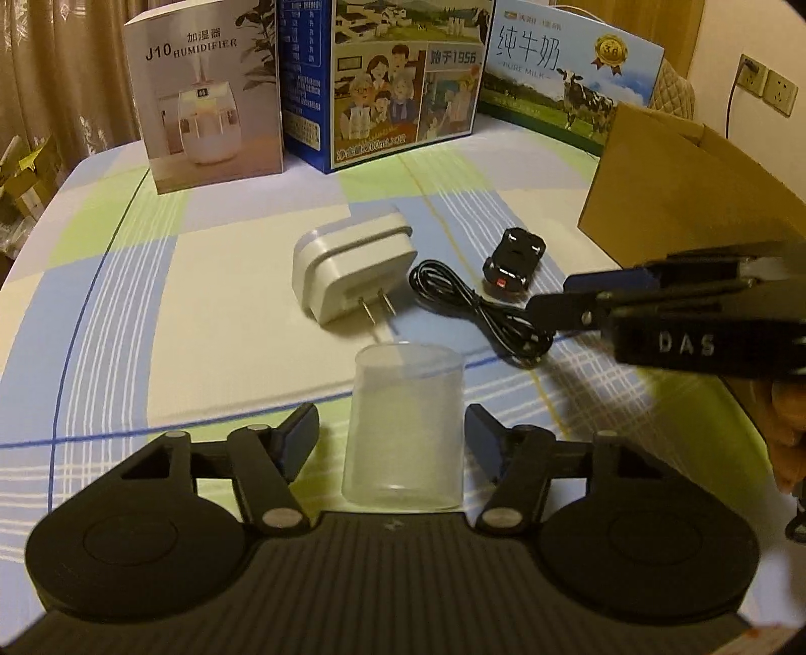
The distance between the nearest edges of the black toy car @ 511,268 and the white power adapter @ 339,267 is 5.7 cm.
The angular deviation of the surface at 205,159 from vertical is 1°.
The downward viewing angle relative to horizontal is 50°.
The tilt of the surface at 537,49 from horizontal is 89°.
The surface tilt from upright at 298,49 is 1°.
